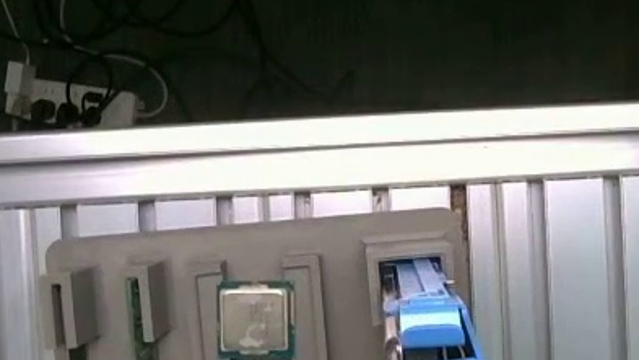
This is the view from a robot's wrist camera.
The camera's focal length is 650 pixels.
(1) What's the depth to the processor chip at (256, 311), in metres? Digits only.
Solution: 0.306
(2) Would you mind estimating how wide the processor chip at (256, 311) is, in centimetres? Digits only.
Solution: 3.5
